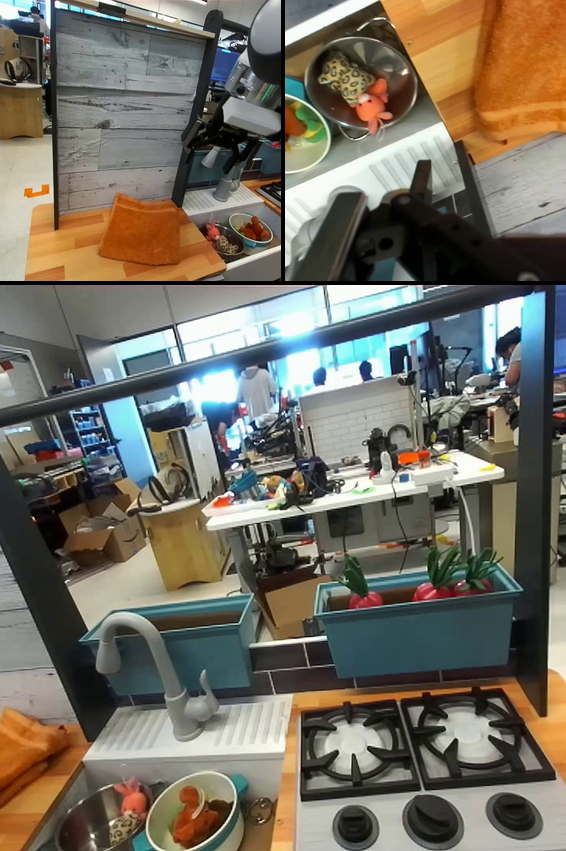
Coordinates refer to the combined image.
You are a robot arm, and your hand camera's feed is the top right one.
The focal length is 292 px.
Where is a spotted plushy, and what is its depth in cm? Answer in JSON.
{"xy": [347, 78], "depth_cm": 36.4}
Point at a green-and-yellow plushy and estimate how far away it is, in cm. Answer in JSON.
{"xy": [311, 122], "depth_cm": 38.7}
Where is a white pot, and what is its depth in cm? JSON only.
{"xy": [304, 155], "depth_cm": 40.8}
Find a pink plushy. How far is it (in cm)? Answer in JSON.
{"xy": [370, 108], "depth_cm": 38.4}
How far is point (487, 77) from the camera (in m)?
0.313
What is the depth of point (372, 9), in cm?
32.9
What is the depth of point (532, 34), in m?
0.297
